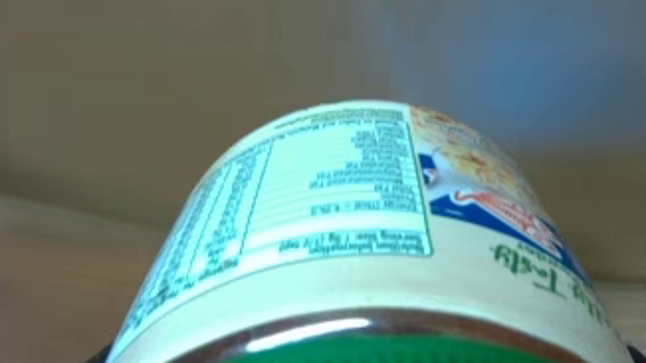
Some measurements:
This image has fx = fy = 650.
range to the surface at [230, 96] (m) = 0.343
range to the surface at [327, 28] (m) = 0.269
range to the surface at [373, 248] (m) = 0.072
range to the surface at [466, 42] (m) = 0.246
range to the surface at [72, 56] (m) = 0.368
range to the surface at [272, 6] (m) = 0.270
